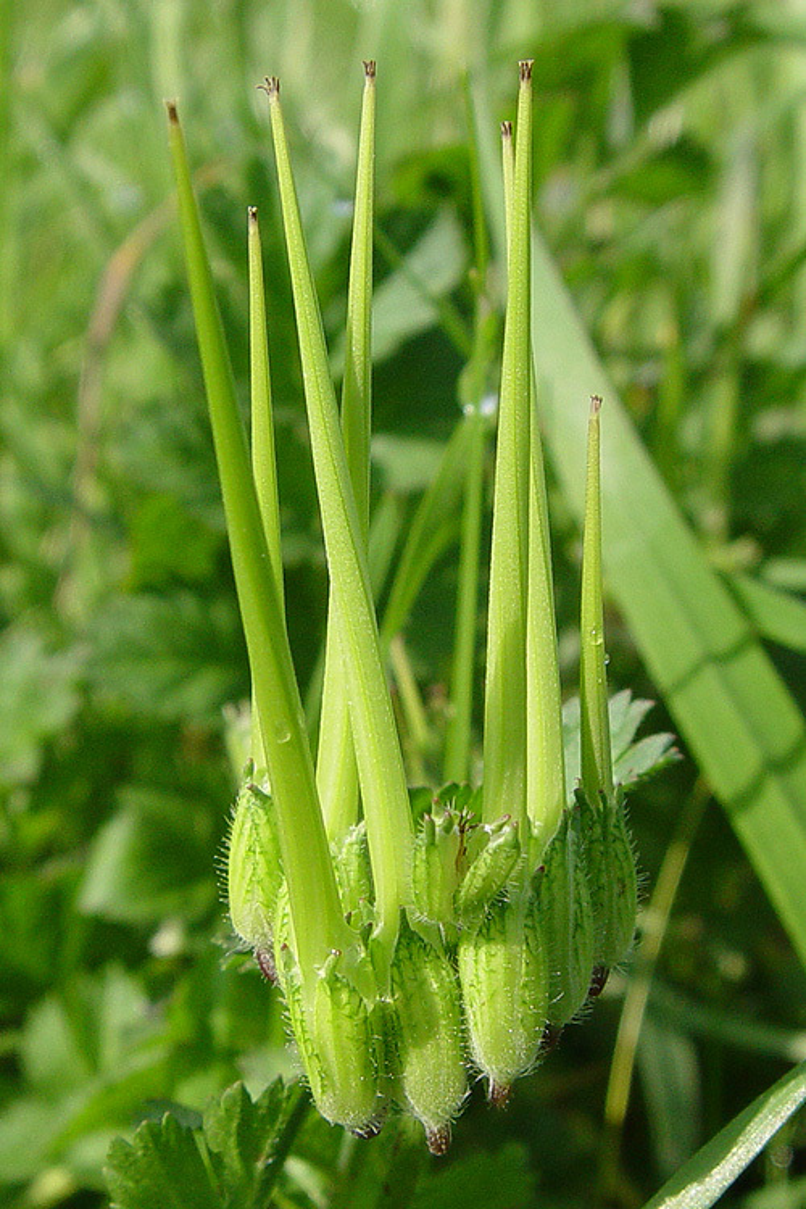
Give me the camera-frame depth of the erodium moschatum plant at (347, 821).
Roughly 7.5 cm.
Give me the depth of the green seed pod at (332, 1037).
Roughly 7.0 cm.
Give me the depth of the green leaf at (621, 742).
Roughly 9.0 cm.
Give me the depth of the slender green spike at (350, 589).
Roughly 6.9 cm.
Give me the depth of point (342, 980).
Roughly 7.0 cm.
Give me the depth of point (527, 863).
Roughly 7.3 cm.
